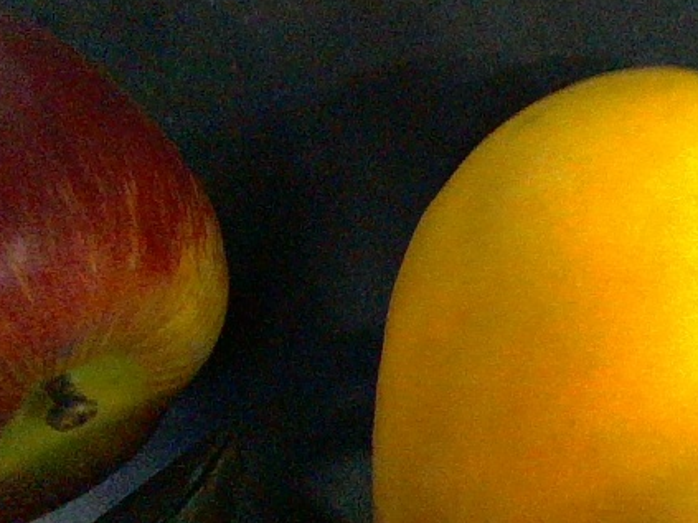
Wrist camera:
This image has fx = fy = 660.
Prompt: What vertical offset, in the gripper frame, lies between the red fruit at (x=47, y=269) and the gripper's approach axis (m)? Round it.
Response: Up: 0.03 m.

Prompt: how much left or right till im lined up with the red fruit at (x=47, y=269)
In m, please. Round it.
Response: Left: 0.06 m.

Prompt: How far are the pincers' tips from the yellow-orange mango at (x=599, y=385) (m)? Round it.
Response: Approx. 0.03 m.

